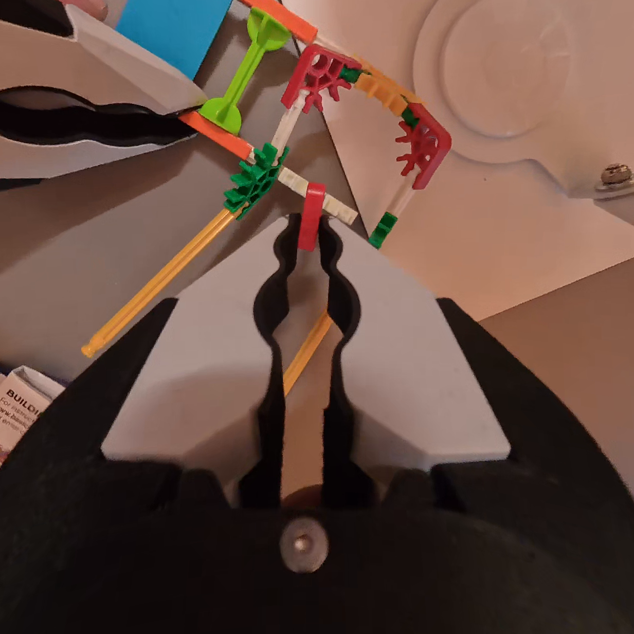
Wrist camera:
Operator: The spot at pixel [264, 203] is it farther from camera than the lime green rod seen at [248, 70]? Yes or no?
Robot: Yes
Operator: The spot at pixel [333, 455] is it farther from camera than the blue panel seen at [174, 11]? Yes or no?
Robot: Yes
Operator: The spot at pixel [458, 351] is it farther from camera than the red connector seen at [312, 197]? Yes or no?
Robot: No
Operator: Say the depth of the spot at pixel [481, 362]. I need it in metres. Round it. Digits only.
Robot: 0.08
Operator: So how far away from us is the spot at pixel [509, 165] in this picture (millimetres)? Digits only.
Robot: 196
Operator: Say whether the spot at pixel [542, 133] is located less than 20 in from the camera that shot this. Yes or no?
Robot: Yes
